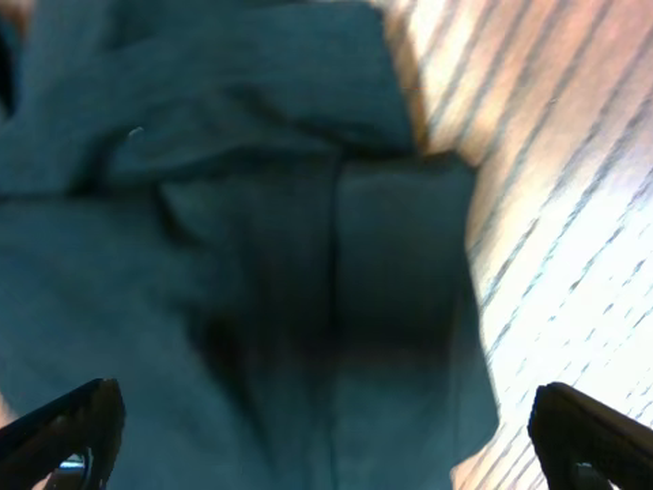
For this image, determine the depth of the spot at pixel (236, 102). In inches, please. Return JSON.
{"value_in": 5.2}
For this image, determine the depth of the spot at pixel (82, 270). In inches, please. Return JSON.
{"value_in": 6.1}
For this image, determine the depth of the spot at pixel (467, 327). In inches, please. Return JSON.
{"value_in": 5.3}
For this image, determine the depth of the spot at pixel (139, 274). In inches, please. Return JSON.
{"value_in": 5.9}
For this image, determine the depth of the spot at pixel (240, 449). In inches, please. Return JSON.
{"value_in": 6.2}
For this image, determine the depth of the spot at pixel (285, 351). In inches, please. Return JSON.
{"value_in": 5.8}
